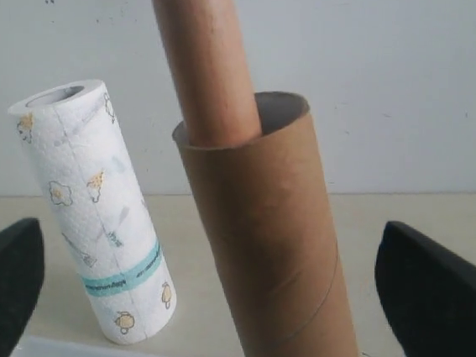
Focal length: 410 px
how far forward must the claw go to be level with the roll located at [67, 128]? approximately 21.5 cm
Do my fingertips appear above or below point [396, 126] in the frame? below
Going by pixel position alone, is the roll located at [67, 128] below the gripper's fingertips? no
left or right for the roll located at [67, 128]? left
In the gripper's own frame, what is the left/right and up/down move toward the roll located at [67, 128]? left by 11.6 cm, then down by 3.7 cm
